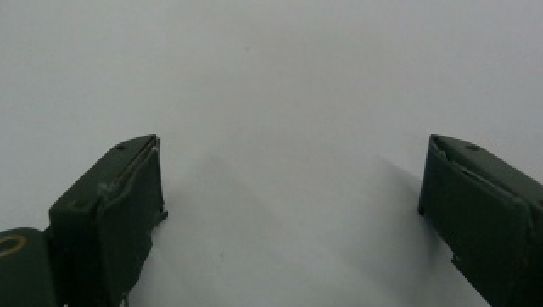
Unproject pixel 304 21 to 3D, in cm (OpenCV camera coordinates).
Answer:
(1.3, -5.4, 14.8)

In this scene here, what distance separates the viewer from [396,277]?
0.10m

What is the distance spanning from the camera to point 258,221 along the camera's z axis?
0.11 meters

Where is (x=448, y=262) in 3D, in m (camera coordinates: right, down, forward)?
(0.044, 0.027, 0.094)

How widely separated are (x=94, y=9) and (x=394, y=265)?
146mm

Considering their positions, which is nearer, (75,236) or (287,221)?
(75,236)

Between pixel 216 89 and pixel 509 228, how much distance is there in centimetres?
9.8

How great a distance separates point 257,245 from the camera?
110 millimetres

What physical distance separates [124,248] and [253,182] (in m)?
0.05

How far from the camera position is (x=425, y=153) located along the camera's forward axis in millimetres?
118

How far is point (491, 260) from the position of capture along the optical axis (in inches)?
2.81

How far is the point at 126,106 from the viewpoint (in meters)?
0.12

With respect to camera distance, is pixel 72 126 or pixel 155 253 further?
pixel 72 126

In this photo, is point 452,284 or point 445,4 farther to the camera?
point 445,4

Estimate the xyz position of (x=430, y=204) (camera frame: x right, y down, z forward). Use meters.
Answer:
(0.039, 0.012, 0.093)

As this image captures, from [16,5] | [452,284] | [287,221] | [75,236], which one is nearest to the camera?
[75,236]

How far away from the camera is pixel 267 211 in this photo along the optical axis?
4.50 inches

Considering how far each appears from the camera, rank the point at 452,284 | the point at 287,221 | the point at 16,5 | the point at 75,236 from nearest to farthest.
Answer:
1. the point at 75,236
2. the point at 452,284
3. the point at 287,221
4. the point at 16,5

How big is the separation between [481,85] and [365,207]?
0.07m

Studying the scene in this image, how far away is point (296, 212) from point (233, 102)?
45 mm

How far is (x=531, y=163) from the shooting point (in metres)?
0.12

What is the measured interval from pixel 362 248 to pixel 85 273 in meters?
0.08

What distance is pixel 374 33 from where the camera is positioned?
14.7cm
